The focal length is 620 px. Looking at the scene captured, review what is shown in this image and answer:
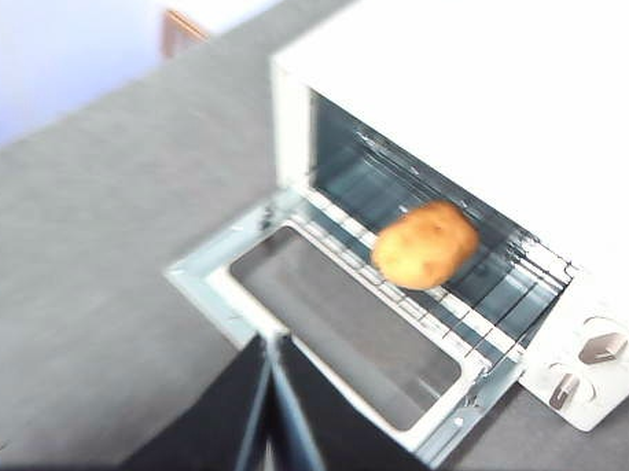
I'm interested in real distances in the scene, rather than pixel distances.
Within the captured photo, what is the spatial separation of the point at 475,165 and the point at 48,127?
0.536 m

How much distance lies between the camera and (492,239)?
22.76 inches

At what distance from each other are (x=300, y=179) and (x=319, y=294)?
0.117 meters

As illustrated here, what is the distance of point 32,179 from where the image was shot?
693mm

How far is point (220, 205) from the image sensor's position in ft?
2.233

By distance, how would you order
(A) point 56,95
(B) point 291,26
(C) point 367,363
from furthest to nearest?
(A) point 56,95, (B) point 291,26, (C) point 367,363

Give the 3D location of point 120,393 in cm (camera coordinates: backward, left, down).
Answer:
(-55.2, 17.6, 14.3)

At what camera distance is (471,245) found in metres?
0.504

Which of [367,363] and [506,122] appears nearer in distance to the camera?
[506,122]

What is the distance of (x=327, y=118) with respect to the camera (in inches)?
22.95

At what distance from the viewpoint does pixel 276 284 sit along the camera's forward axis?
0.623m

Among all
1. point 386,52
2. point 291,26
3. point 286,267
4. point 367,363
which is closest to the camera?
point 386,52

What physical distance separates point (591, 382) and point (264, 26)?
0.624 m

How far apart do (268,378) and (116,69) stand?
1.567m

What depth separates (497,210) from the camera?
17.25 inches

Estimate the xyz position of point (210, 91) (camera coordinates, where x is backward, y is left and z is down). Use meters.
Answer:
(-0.785, 0.133, -0.185)

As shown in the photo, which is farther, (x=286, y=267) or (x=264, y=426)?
(x=286, y=267)

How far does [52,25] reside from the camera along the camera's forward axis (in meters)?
1.330

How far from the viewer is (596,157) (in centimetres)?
45.3

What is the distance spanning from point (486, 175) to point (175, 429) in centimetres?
38.6

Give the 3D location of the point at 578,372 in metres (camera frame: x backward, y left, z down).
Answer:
(-0.475, -0.195, 0.102)

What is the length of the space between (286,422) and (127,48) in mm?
1562

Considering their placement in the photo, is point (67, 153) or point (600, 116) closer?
point (600, 116)
